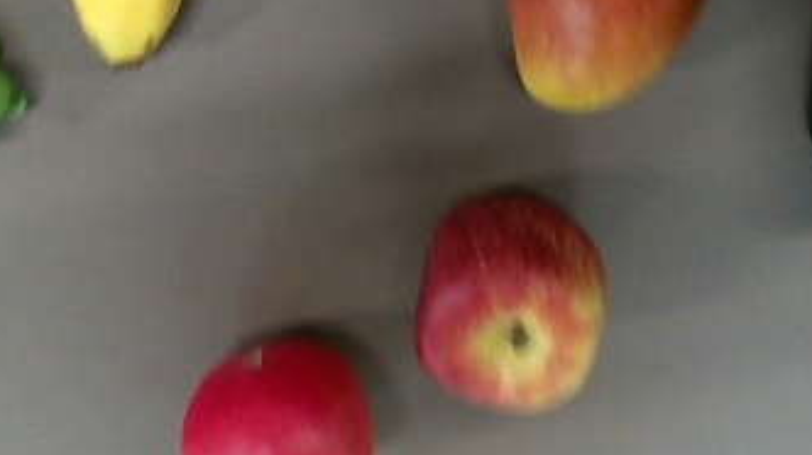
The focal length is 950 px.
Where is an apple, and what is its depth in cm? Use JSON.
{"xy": [512, 304], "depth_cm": 31.3}
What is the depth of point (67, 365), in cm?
41.1
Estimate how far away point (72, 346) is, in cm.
40.5
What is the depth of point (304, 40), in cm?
33.1
